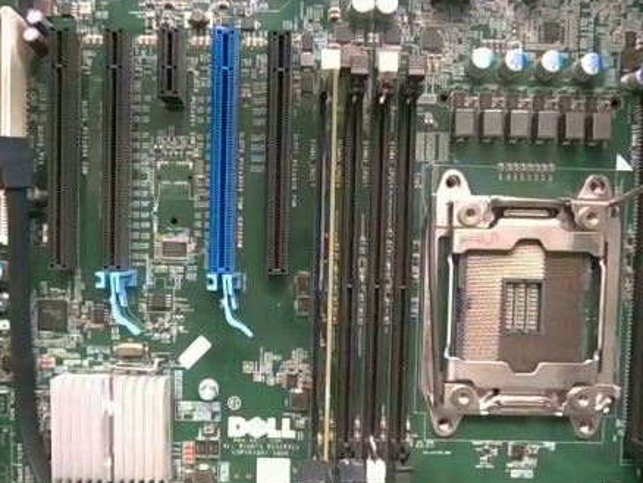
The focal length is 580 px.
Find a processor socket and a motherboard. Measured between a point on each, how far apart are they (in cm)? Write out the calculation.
Processor socket: at (521, 270), depth ≈ 22.2 cm
Motherboard: at (339, 156), depth ≈ 22.1 cm
Offset in the image plane ≈ 8.3 cm
Depth offset = 22.2 − 22.1 = 0.1 cm
Total distance = √(offset in the image plane² + depth offset²) = √(8.3² + 0.1²) = 8.3 cm
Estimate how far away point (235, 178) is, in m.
0.219
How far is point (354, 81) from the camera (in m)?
0.207
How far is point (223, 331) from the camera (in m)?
0.226
